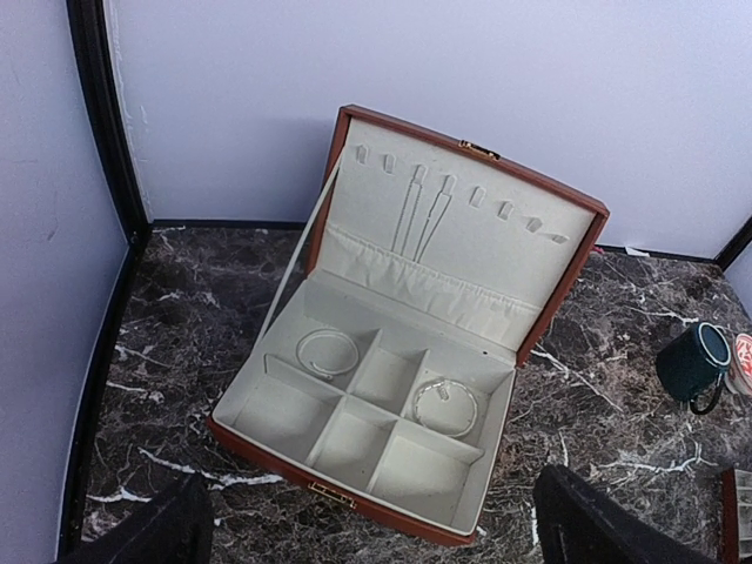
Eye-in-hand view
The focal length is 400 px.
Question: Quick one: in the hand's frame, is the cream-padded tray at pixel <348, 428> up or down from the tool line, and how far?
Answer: The gripper should go 182 mm down.

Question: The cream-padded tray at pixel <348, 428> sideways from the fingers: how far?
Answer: Best guess: 20 mm left.

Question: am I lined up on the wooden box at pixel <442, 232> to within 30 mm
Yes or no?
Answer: No

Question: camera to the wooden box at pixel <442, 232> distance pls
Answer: 346 mm or so.

